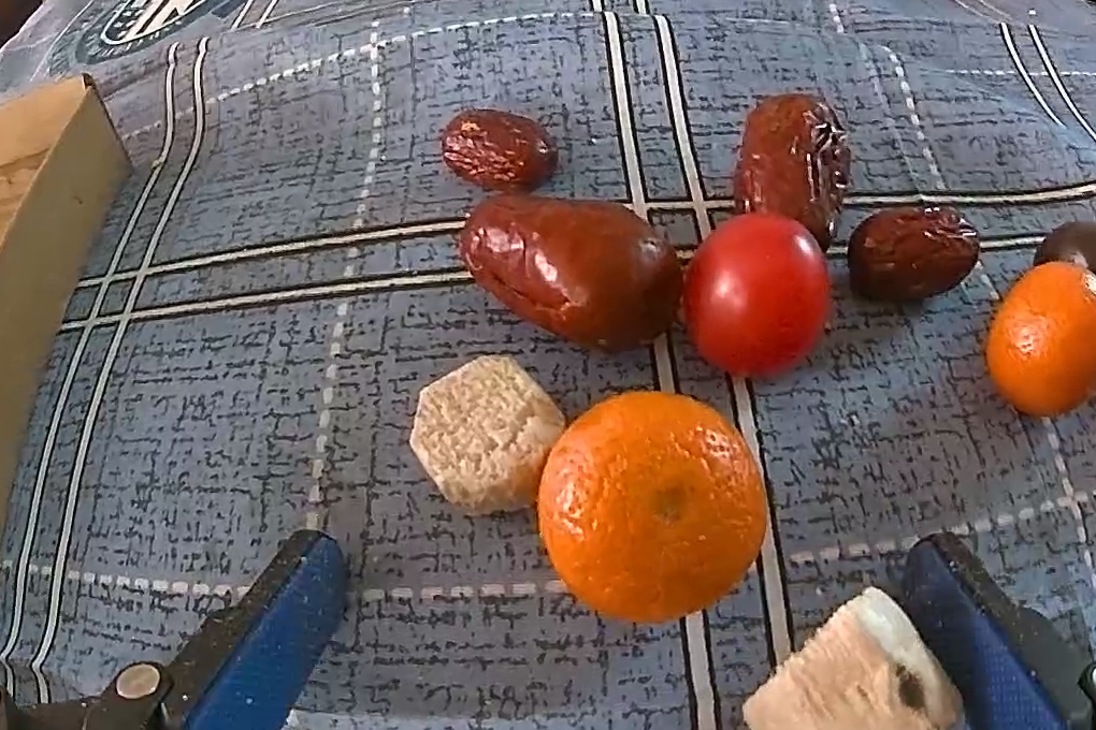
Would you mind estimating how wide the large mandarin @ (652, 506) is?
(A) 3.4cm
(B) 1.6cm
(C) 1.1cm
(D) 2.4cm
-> (A)
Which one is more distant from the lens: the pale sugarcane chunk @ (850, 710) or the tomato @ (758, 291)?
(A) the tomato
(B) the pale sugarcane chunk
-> (A)
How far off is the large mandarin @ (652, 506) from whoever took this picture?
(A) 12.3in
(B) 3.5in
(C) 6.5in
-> (B)
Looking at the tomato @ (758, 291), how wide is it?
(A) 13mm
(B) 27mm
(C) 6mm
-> (B)
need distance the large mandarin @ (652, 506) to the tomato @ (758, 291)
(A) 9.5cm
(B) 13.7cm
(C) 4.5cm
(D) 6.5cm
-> (C)
